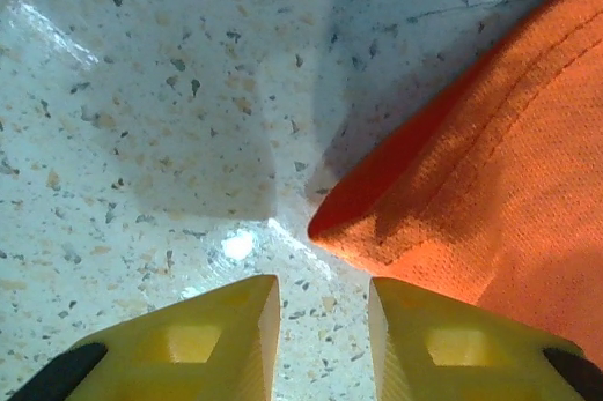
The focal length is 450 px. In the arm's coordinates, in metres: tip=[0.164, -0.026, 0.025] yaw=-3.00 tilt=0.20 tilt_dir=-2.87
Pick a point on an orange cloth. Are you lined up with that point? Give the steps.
Orange cloth: at (527, 199)
Spot straight below the gripper: (309, 244)
Error right in the picture ≈ 0.053 m
Error up in the picture ≈ 0.010 m
Picture right, in the arm's axes = (cos(yaw), sin(yaw)) = (cos(-3.00), sin(-3.00)) = (-0.990, -0.141)
Picture up, in the arm's axes = (-sin(yaw), cos(yaw)) = (0.141, -0.990)
Move = error right × picture right + error up × picture up = 0.053 × (-0.990, -0.141) + 0.010 × (0.141, -0.990) = (-0.051, -0.017) m
New position = tip + move = (0.164, -0.026) + (-0.051, -0.017) = (0.113, -0.043) m
Distance to move = √((-0.051)² + (-0.017)²) = 0.054 m
Lined up (within 0.02 m)? 0.054 ≥ 0.02, so no
